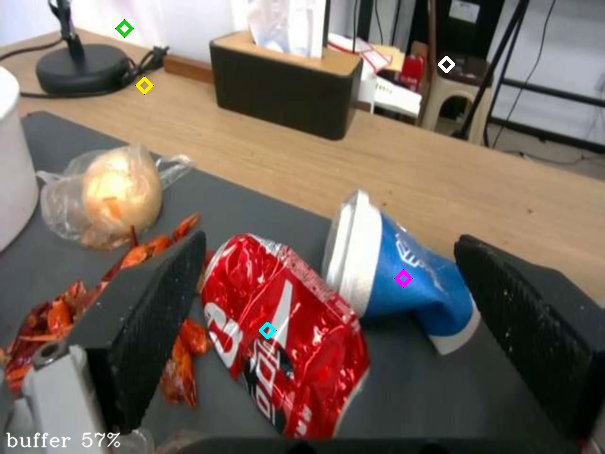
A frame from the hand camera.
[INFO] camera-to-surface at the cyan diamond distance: 22.2 cm
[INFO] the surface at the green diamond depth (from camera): 68.4 cm
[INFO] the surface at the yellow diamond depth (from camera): 56.8 cm
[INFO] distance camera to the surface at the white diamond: 174.9 cm
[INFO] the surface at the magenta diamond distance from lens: 21.4 cm
